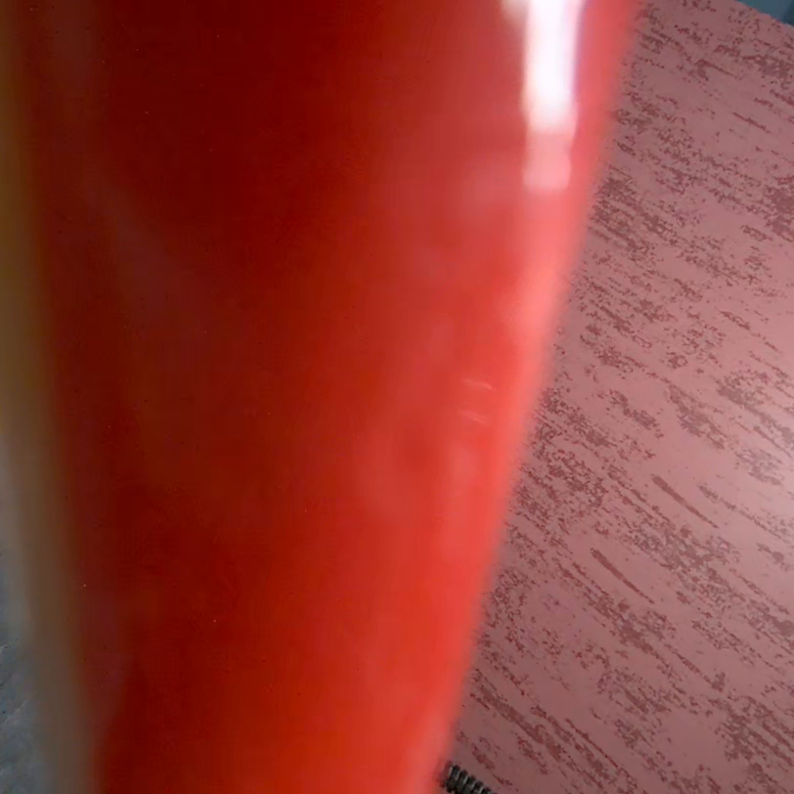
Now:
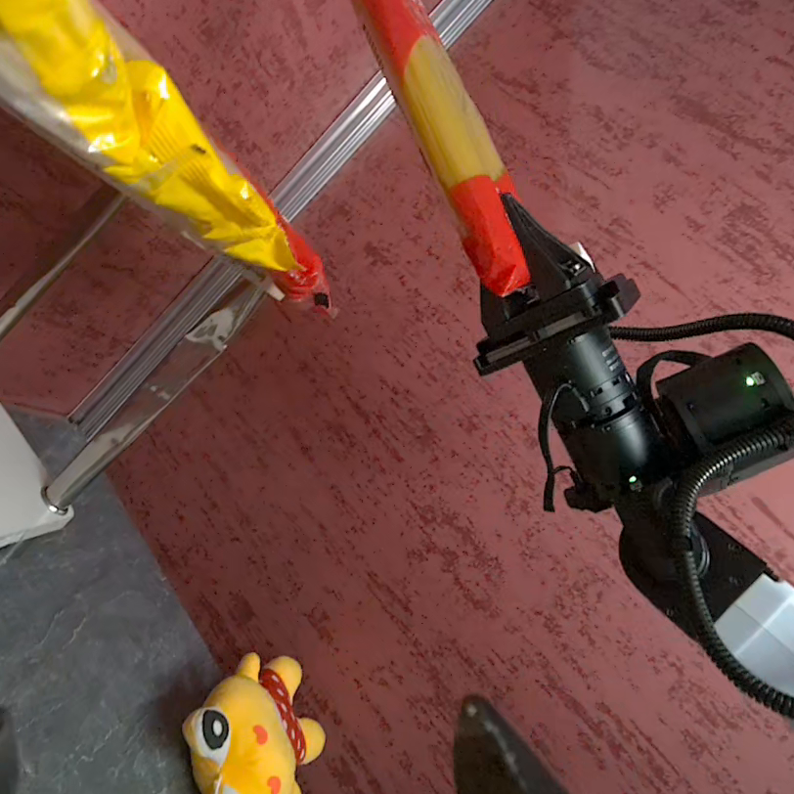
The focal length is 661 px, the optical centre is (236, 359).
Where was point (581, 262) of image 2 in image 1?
moved
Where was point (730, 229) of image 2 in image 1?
[602, 206]
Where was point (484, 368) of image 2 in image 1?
moved
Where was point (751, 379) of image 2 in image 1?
moved
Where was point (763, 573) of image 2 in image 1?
moved
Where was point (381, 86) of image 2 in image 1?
hidden
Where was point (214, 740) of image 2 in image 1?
out of view
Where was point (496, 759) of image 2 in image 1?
on the gripper
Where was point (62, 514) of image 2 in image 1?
out of view
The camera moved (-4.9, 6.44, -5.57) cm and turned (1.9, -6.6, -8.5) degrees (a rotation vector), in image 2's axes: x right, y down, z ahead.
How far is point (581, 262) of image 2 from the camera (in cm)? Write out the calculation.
Match in image 1: it moved, so can't triangulate
Depth: about 46.4 cm
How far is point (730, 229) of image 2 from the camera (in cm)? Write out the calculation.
Match in image 1: (602, 206)
Lens distortion: small, but non-square pixels can throw off triangulation
Depth: about 68.7 cm
